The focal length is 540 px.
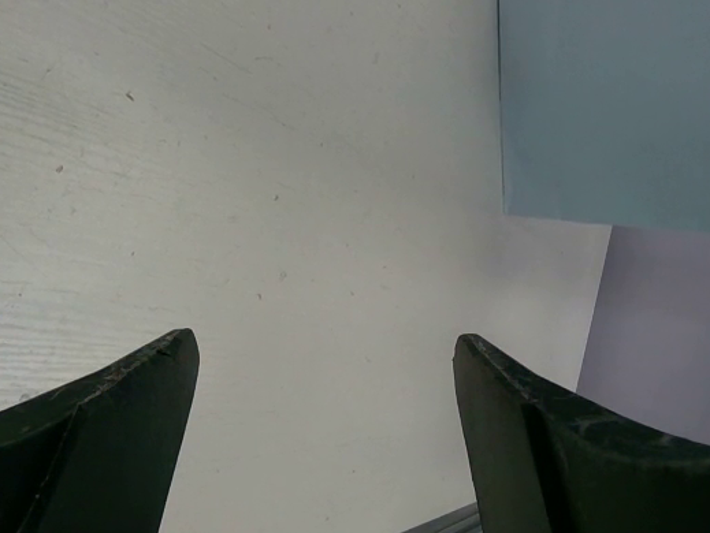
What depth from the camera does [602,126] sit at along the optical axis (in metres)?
0.433

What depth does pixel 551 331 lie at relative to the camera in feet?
2.231

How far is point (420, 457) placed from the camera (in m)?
0.472

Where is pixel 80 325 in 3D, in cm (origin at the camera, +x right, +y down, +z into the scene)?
(-11.7, 2.5, 22.4)

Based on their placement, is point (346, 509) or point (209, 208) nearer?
point (209, 208)

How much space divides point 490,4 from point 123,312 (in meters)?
0.376

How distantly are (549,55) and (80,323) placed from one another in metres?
0.398

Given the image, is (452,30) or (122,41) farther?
(452,30)

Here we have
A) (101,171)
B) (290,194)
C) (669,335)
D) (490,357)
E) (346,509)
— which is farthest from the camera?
(669,335)

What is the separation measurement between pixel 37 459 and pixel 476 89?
1.432 feet

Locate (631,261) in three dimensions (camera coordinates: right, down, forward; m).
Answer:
(0.429, -0.007, 0.840)

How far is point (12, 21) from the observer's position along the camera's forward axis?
0.190m

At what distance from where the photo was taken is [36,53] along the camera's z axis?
0.648ft

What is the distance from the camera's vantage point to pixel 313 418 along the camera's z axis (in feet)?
1.155

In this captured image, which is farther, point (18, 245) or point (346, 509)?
point (346, 509)

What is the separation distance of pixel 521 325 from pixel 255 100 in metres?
0.432

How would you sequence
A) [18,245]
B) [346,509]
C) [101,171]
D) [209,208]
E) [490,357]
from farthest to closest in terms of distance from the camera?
[346,509], [209,208], [101,171], [18,245], [490,357]

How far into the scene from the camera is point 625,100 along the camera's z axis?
1.362 ft

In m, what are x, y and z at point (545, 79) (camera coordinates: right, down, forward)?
(0.156, -0.153, 0.448)

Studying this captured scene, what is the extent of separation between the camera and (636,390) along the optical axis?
2.662 ft

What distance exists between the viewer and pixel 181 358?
0.442ft

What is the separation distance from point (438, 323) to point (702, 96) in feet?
0.827

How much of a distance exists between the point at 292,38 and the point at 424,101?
132 millimetres
